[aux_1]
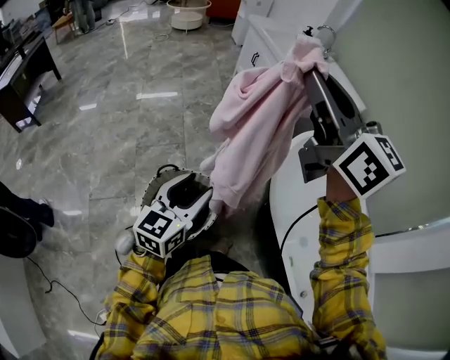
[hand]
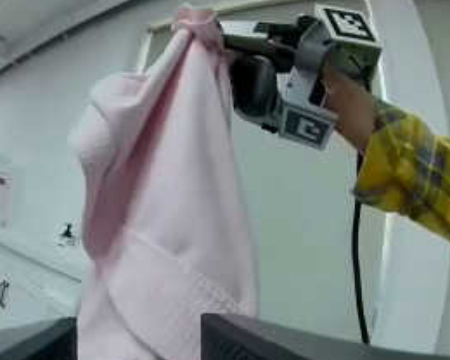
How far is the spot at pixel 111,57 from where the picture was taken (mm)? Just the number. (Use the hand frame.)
1781
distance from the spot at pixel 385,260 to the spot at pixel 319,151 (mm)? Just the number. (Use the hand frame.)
566
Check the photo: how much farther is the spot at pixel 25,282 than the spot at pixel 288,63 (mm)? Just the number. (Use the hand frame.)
504
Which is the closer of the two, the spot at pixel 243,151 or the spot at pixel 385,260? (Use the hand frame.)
spot at pixel 385,260
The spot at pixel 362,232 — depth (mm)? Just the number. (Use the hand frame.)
1143
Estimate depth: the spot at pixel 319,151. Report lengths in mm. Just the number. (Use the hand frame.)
1299
